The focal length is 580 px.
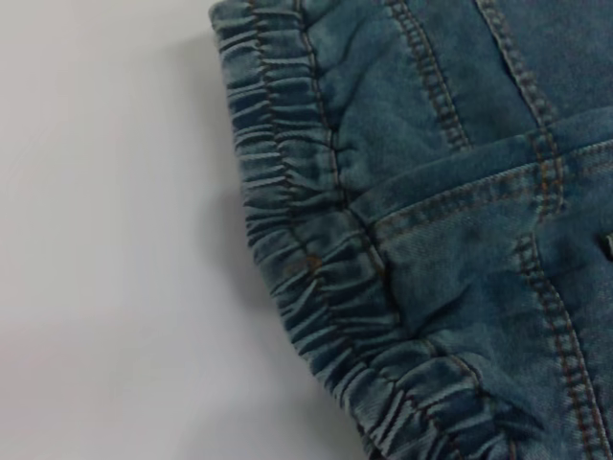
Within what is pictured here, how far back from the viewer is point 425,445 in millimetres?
205

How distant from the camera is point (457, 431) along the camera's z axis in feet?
0.671

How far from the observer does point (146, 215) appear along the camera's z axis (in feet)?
0.808

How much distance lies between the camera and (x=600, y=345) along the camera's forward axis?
0.740 feet

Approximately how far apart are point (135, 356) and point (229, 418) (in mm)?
44

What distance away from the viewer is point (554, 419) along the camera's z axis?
0.709 feet

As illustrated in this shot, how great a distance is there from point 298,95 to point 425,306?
106 millimetres

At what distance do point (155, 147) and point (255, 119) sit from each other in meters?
0.046

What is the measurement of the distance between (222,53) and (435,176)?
10.6 cm

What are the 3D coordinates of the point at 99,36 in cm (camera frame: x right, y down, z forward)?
(-9.5, -9.2, 27.7)

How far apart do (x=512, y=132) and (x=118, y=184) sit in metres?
0.172

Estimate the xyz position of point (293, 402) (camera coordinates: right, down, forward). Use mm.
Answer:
(-3, 64, 221)

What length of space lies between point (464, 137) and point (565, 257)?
0.215ft

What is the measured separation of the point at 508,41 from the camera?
277mm

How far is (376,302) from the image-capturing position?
8.96 inches

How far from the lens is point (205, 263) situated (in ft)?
0.786

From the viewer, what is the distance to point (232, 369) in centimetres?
22.5

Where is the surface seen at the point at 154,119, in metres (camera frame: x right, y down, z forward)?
(-0.065, -0.051, 0.262)
